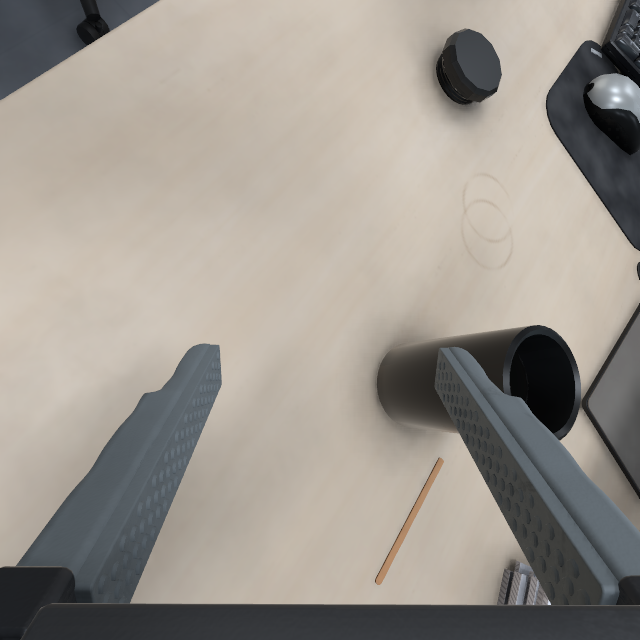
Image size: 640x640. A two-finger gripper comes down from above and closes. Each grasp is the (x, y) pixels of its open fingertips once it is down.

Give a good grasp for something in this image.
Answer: [[435, 35], [485, 113]]

